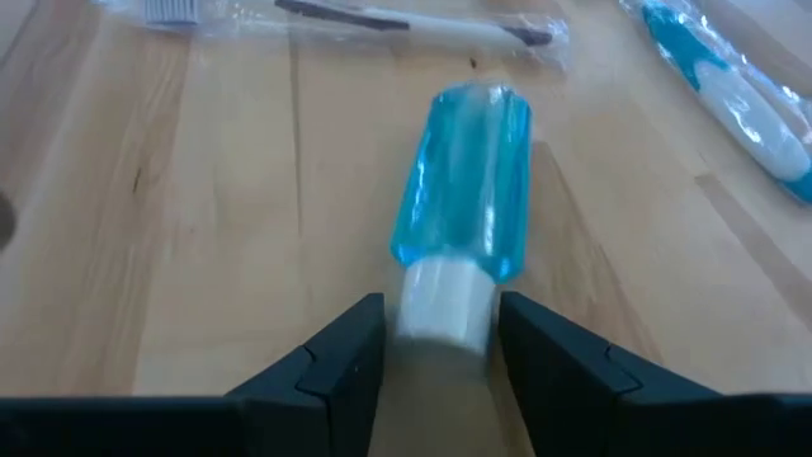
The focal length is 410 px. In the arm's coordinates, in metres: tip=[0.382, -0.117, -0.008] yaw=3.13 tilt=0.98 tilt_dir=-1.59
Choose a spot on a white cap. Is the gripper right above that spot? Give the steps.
White cap: pixel (443, 298)
Going straight down, the gripper lands at: (446, 303)
Gap right in the picture ≈ -0.002 m
Gap up in the picture ≈ -0.007 m
Picture right, in the arm's axes = (cos(yaw), sin(yaw)) = (cos(3.13), sin(3.13)) = (-1.000, 0.012)
Picture up, in the arm's axes = (-sin(yaw), cos(yaw)) = (-0.012, -1.000)
Move = gap right · picture right + gap up · picture up = -0.002 · (-1.000, 0.012) + (-0.007) · (-0.012, -1.000) = (0.002, 0.007) m
Goal = tip + move = (0.382, -0.117) + (0.002, 0.007) = (0.384, -0.110) m
Length of the move = √(0.002² + 0.007²) = 0.007 m
Lined up (within 0.02 m)? 0.007 < 0.02, so yes
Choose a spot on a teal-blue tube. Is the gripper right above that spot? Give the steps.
Teal-blue tube: pixel (463, 178)
Going straight down, the gripper lands at: (446, 303)
Gap right in the picture ≈ 0.005 m
Gap up in the picture ≈ 0.028 m
Picture right, in the arm's axes = (cos(yaw), sin(yaw)) = (cos(3.13), sin(3.13)) = (-1.000, 0.012)
Picture up, in the arm's axes = (-sin(yaw), cos(yaw)) = (-0.012, -1.000)
Move = gap right · picture right + gap up · picture up = 0.005 · (-1.000, 0.012) + 0.028 · (-0.012, -1.000) = (-0.005, -0.028) m
Goal = tip + move = (0.382, -0.117) + (-0.005, -0.028) = (0.377, -0.145) m
Length of the move = √((-0.005)² + (-0.028)²) = 0.028 m
Lined up (within 0.02 m)? 0.028 ≥ 0.02, so no
